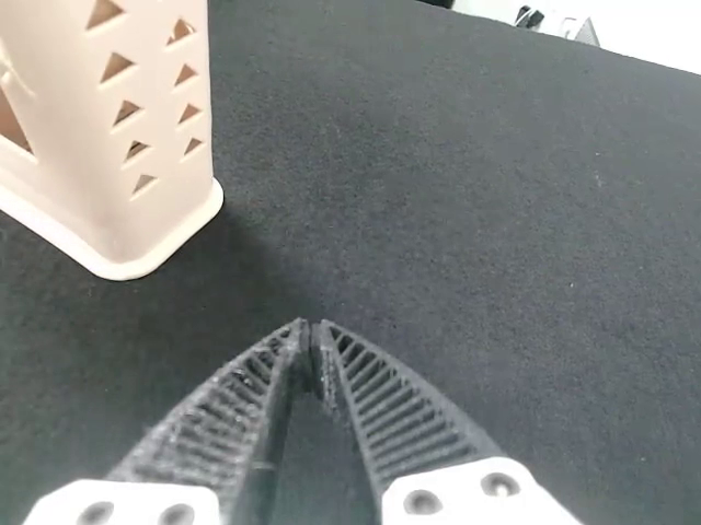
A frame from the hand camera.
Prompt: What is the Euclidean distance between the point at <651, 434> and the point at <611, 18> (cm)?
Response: That's roughly 106.1 cm.

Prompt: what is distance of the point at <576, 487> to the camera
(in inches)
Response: Depth: 7.2 in.

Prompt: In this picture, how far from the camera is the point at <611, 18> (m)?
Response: Estimated at 1.003 m.

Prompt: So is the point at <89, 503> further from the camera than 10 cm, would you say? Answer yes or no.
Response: No

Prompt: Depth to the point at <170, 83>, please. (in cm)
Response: Somewhere near 16.2 cm.

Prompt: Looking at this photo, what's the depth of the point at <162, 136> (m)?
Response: The point at <162, 136> sits about 0.173 m away.

